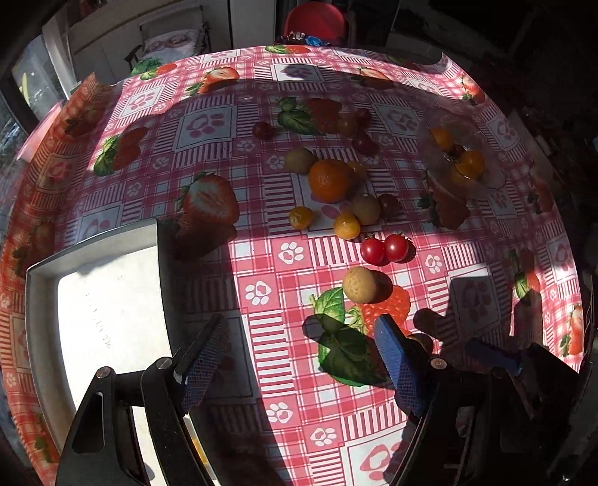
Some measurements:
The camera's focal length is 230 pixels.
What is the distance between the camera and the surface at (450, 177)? 192mm
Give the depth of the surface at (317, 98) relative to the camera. 252mm
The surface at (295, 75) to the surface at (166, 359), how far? 371mm
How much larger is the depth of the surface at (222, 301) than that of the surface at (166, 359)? 94mm
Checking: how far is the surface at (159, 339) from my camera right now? 147mm
